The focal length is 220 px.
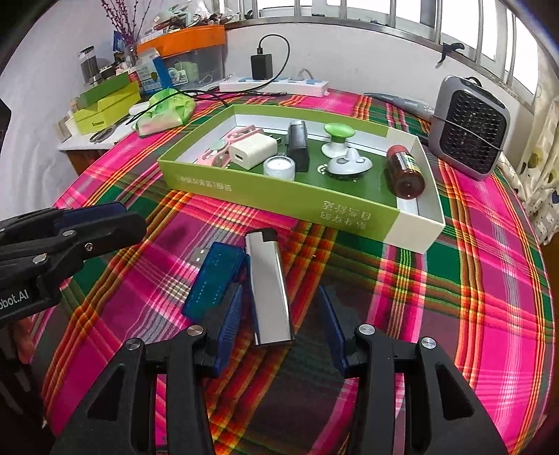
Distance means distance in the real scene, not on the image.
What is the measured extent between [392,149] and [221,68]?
69.4cm

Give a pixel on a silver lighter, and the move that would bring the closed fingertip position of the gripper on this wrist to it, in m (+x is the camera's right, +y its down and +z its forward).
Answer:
[269,288], offset (-0.006, -0.006, -0.010)

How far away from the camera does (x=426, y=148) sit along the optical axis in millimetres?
247

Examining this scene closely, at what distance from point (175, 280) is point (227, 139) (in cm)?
15.6

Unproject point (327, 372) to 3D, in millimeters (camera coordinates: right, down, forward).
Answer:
(26, 74, 97)

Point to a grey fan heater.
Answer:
(467, 130)

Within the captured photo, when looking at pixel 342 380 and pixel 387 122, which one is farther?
pixel 387 122

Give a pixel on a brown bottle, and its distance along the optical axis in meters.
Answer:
(405, 171), 0.154 meters

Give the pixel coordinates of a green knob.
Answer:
(338, 137)

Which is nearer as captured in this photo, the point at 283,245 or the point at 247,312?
the point at 247,312

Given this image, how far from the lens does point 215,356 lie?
6.8 centimetres

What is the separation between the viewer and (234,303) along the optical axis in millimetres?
98

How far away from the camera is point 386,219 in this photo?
0.421 feet

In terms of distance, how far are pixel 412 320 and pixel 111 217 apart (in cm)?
18.7

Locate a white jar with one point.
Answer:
(279, 167)

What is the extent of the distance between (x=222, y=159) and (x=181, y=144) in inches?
1.88

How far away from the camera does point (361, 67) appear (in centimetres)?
44.3

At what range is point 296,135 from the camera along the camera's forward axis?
19.4 cm

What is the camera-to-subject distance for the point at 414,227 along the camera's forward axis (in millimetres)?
123

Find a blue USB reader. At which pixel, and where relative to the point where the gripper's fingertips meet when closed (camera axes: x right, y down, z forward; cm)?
[212, 279], offset (-4.0, -1.1, -0.9)

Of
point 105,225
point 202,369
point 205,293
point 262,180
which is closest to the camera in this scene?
point 202,369

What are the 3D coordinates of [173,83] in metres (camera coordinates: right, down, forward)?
(-0.339, -0.490, 0.505)

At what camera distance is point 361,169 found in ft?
0.560
